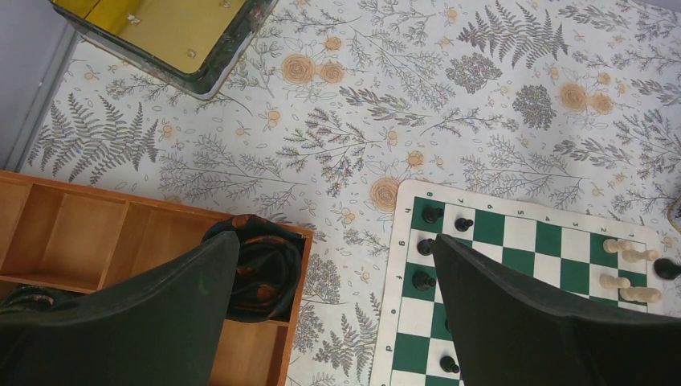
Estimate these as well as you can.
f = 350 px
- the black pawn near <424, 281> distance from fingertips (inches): 9.9
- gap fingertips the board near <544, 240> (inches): 13.8
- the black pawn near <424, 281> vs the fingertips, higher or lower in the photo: lower
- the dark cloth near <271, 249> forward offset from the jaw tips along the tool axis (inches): 3.2
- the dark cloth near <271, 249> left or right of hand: left
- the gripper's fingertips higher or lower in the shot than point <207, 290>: higher
